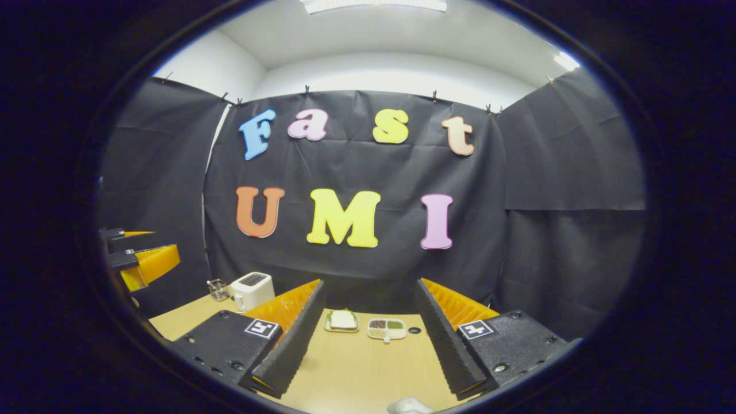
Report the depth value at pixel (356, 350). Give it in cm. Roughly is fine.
49
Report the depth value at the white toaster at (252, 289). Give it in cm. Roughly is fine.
58
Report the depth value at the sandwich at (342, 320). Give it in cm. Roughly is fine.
65
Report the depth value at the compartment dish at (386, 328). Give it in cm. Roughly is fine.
63
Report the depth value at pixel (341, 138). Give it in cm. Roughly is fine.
95
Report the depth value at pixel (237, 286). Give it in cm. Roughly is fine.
56
